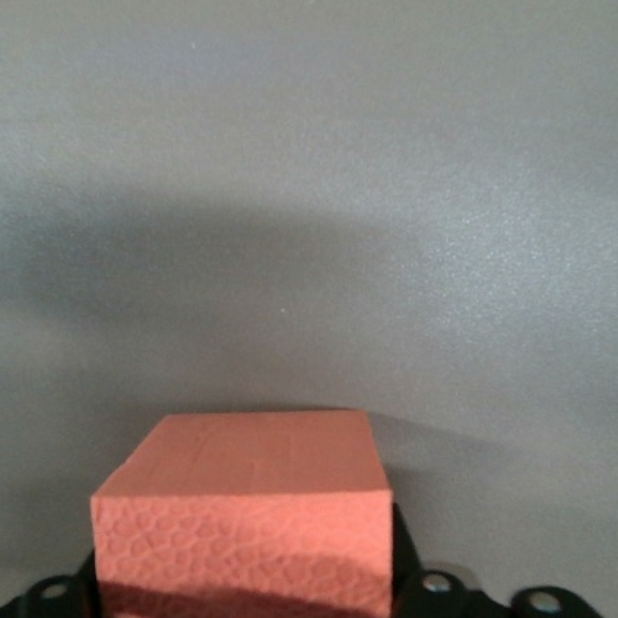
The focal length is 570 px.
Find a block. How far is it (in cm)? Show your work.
Location: (244, 525)
Endpoints: (94, 539), (390, 539)
Span in the image = 390 - 94 = 296 px
True span ~ 5.9 cm
Depth = focal length * true span / span in the image = 570 * 5.9 / 296 = 11.4 cm
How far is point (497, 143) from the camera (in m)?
0.160
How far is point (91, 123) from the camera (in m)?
0.164
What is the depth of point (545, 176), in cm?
16.1
